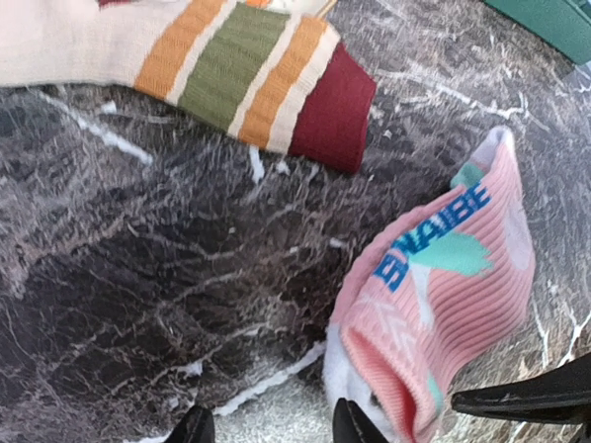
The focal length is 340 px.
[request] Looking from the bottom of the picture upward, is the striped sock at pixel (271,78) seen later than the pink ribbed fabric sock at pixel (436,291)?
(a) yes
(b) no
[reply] (a)
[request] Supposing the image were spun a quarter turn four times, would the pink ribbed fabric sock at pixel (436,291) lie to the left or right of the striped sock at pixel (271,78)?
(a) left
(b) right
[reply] (b)
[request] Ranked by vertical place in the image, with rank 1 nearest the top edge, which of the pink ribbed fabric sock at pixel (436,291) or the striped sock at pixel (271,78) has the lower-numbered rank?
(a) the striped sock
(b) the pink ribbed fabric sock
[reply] (a)
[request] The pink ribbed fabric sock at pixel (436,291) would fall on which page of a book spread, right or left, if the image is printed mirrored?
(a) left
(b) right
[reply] (a)
